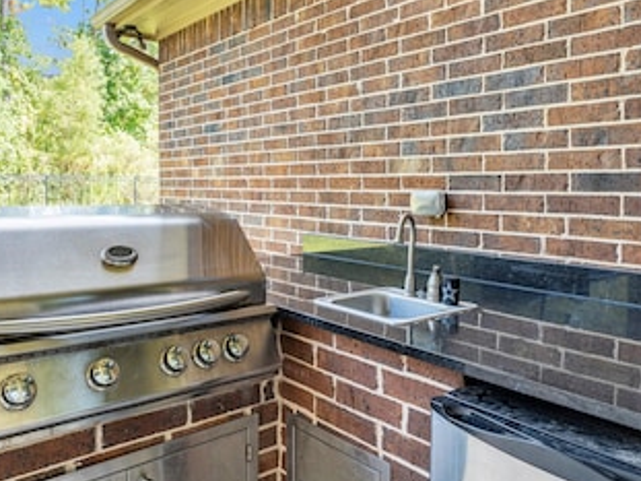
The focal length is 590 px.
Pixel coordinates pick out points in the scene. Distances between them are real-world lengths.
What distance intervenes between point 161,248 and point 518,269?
125cm

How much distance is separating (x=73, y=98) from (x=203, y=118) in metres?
8.73

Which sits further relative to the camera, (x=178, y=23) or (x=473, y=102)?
(x=178, y=23)

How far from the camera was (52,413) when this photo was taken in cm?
157

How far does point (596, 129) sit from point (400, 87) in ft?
2.97

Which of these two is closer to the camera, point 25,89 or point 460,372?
point 460,372

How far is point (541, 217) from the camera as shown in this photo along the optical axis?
2.09 metres

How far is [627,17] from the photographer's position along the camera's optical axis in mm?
1831

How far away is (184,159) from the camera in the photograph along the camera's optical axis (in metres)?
4.29

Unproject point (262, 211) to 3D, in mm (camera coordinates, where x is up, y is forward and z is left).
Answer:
(171, 3499, 346)

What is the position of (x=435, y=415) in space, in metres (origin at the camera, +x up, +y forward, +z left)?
(-0.42, 1.42, -0.27)

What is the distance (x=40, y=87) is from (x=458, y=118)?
11418 mm

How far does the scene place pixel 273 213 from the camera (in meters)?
3.41

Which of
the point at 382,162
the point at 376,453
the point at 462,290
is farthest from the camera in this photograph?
the point at 382,162

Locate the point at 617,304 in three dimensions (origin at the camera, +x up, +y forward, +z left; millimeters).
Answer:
(-199, 1861, -919)

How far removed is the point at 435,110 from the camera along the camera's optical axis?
2.43 m

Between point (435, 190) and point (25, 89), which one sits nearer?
point (435, 190)

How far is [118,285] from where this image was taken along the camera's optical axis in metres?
1.74

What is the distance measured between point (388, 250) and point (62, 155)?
10.3m

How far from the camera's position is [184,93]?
4218 mm

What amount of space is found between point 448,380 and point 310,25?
2.13 meters

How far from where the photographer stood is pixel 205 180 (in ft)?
13.4

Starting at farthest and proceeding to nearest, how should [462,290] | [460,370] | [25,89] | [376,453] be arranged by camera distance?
1. [25,89]
2. [462,290]
3. [376,453]
4. [460,370]
